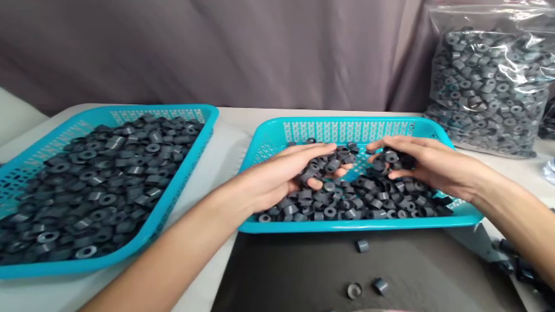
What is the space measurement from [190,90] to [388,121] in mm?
380

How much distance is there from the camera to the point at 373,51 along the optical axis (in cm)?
31.0

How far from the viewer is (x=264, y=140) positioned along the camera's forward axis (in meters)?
0.389

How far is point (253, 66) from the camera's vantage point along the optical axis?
0.414 meters

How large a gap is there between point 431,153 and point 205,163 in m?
0.330

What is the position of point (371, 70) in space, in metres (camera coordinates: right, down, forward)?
(0.145, -0.179, 0.348)

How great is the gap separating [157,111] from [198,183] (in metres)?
0.181

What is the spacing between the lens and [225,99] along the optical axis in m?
0.520

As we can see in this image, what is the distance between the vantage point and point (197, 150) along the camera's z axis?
0.377m

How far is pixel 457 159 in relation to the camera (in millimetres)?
224

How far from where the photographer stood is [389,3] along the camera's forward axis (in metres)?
0.231

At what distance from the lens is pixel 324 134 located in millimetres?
400

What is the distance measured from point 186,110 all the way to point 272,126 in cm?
16.3

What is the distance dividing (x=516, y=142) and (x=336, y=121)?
274 mm

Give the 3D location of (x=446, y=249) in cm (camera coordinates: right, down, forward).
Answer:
(19.1, 14.2, 28.1)

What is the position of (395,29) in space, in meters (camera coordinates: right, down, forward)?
(0.154, -0.226, 0.269)

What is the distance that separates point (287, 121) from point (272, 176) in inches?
6.23

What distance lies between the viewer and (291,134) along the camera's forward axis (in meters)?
0.413
